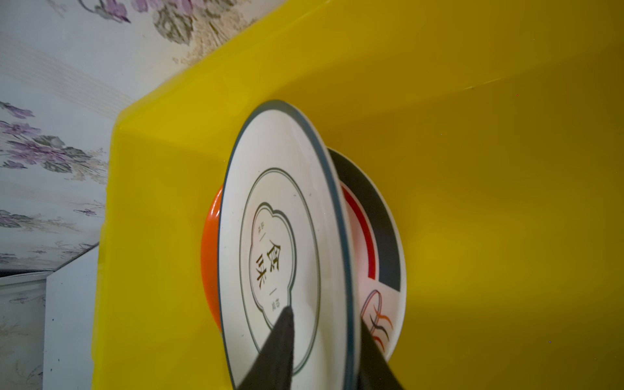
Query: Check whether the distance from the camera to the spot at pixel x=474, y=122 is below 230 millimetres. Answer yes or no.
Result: Yes
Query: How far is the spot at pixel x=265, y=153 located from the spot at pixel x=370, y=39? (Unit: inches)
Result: Close to 3.0 inches.
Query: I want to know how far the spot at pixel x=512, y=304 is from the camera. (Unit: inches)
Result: 4.7 inches, roughly.
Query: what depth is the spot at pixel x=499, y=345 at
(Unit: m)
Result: It's roughly 0.120 metres from the lens.
